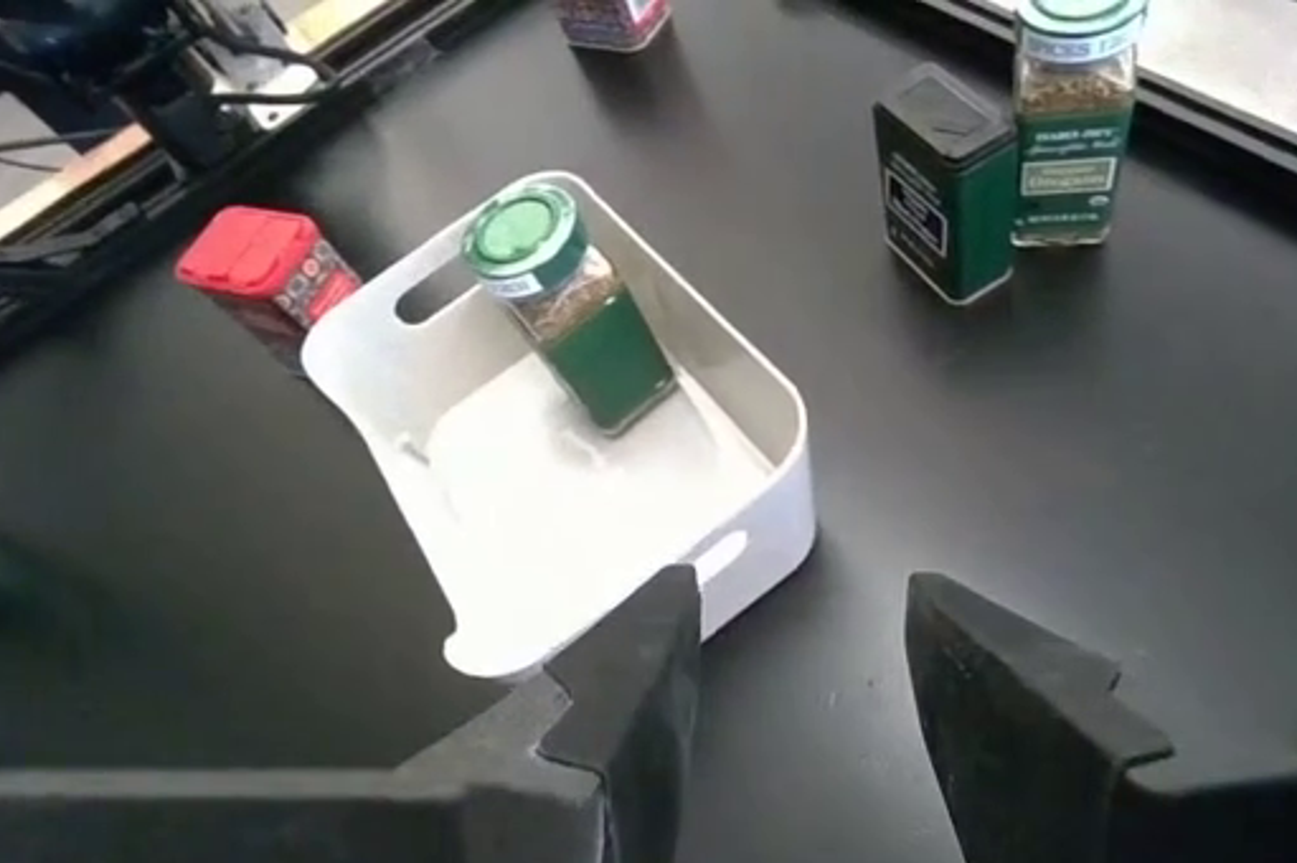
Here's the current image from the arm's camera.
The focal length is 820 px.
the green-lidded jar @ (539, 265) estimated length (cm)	10.7
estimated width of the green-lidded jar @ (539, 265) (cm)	4.1
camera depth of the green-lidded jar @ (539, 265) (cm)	28.5
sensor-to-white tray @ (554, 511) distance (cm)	35.9
